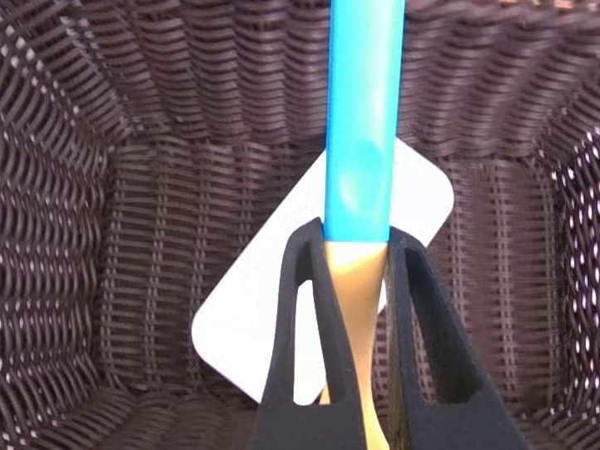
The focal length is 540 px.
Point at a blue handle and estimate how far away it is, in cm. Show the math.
Pixel: (358, 195)
Opposite edges: (329, 96), (398, 99)
Size in the image = √((398 - 329)² + (99 - 96)²) = 69 px
Physical size ≈ 1.4 cm
Depth = focal length · physical size / size in the image = 540 · 1.4 / 69 = 11.0 cm
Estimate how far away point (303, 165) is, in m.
0.284
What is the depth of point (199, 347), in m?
0.230
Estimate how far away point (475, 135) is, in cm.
27.2
